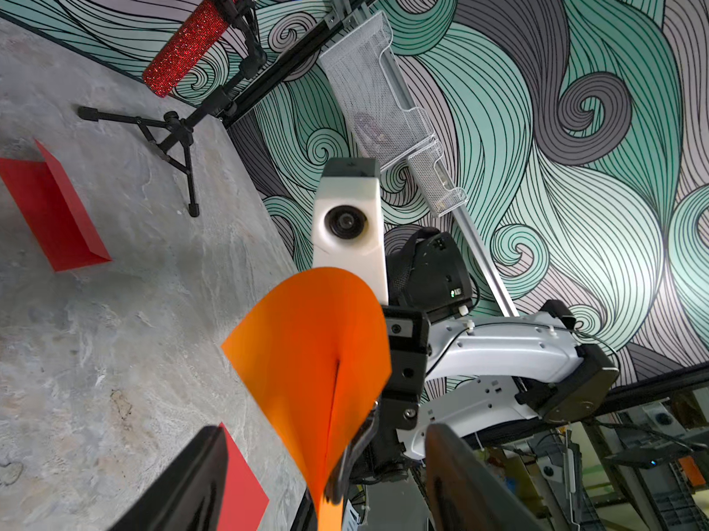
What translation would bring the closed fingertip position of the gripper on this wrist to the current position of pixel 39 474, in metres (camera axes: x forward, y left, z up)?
(0.105, 0.229, -0.096)

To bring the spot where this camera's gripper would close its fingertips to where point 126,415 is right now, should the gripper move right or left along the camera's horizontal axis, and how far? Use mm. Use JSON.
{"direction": "left", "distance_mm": 216}

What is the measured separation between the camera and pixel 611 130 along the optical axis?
2.216ft

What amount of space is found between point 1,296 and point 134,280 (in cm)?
12.0

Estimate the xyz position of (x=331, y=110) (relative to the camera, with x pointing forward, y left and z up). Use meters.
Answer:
(0.763, 0.063, 0.368)

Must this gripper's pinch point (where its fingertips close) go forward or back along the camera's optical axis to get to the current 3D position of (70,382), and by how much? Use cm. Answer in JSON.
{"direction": "forward", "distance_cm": 14.5}

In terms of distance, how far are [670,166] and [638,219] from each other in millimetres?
105

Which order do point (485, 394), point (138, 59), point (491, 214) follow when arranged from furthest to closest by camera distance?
point (491, 214)
point (138, 59)
point (485, 394)

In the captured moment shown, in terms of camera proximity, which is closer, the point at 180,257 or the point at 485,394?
the point at 180,257

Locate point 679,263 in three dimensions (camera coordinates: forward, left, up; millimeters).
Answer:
(694, -672, 4)

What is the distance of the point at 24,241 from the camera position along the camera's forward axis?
252mm

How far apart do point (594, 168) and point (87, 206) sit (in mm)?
909

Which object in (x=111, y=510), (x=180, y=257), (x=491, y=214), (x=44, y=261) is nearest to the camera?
(x=111, y=510)

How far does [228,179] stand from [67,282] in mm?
426

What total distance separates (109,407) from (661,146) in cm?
100.0

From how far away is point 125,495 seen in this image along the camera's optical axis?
24.1 centimetres

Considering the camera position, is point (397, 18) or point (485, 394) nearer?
point (485, 394)

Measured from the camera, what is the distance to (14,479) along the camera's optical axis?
18.7cm

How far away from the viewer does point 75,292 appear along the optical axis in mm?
274

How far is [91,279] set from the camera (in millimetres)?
293

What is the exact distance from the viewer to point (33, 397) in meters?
0.21

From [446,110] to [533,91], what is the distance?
0.17 meters

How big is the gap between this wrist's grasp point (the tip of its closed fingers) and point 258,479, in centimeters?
37.4

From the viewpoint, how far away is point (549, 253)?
73.4cm

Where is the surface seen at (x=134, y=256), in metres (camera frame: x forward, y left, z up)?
(0.352, 0.280, 0.010)

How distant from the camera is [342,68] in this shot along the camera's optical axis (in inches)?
26.68
